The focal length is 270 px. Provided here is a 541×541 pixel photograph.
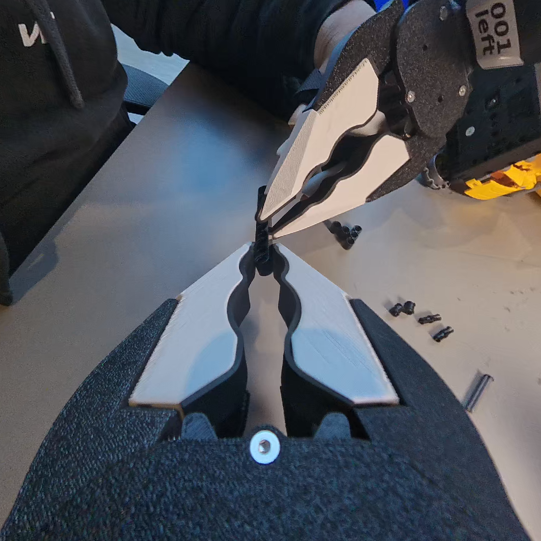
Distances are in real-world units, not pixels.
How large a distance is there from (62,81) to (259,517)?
0.827 ft

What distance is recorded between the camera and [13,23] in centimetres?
14.3

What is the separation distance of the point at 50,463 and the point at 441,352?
21.5 centimetres

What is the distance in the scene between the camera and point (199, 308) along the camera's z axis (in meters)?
0.09

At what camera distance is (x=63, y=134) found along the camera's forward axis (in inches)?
7.24

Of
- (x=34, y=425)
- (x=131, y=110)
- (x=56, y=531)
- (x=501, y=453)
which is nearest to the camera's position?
(x=56, y=531)

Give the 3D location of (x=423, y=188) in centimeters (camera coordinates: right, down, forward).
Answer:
(15.6, -8.3, 27.8)

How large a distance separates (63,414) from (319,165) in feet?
0.49

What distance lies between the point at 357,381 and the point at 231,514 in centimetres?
3.9

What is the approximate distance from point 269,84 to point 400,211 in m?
0.19

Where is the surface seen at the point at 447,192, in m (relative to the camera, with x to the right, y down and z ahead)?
(0.184, -0.081, 0.282)

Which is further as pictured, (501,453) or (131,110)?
(131,110)

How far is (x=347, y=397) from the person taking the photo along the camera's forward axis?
0.06 metres

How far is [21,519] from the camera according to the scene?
0.04 m

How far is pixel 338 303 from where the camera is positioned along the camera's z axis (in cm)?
9.4

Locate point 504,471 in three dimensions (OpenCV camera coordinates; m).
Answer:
(0.138, 0.118, 0.159)

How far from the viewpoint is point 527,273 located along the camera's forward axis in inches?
9.60

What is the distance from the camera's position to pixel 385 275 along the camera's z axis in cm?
21.5

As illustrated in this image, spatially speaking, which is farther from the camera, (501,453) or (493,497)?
(501,453)

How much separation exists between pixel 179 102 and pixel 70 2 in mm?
107

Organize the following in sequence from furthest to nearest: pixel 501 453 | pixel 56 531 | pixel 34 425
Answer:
pixel 501 453 → pixel 34 425 → pixel 56 531

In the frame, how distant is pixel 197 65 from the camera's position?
314 millimetres
